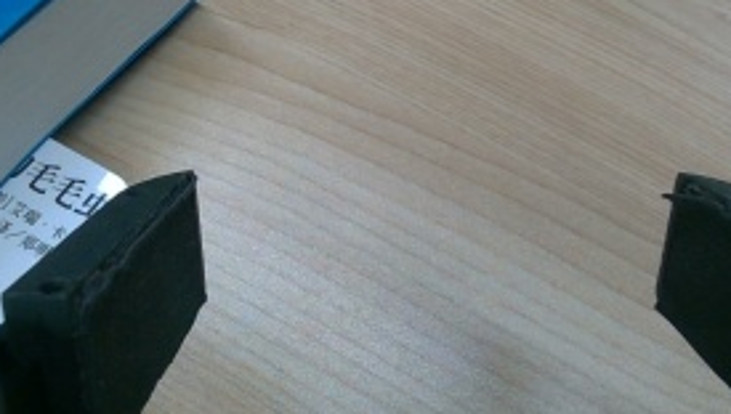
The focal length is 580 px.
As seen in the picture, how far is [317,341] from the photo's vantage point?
0.143 meters

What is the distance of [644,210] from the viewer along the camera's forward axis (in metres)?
0.162

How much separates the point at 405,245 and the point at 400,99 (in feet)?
0.155

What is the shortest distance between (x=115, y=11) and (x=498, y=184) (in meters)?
0.114

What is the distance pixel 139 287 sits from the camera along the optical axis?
0.250ft

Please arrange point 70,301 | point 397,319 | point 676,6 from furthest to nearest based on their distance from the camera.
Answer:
point 676,6, point 397,319, point 70,301

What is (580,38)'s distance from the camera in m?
0.188

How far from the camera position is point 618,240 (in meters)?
0.158

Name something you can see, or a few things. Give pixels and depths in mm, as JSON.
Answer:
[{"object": "thin booklet", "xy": [17, 232], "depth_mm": 139}]

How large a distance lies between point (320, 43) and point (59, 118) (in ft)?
0.256

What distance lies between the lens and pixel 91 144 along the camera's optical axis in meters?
0.162

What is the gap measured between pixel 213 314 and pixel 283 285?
0.059ft

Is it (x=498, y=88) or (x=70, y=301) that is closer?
(x=70, y=301)

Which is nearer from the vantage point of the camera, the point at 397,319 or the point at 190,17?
the point at 397,319

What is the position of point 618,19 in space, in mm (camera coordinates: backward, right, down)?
(-193, 87, -65)

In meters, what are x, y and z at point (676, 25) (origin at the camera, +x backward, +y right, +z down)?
(-0.193, 0.108, -0.063)

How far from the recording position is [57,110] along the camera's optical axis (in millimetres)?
150

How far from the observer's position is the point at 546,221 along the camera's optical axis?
159 millimetres
